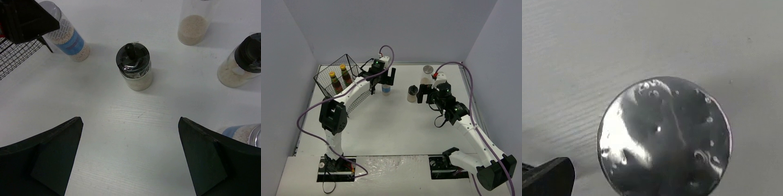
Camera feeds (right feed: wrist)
[request] How far from pixel (x=682, y=186) is the lid seen at (x=664, y=143)?
[reply] 1.9 centimetres
[request] How far back from the lens is pixel (x=599, y=56)?
[reply] 30.0 centimetres
[request] Pixel (x=561, y=111) to pixel (x=599, y=56), how far?
[reply] 5.4 centimetres
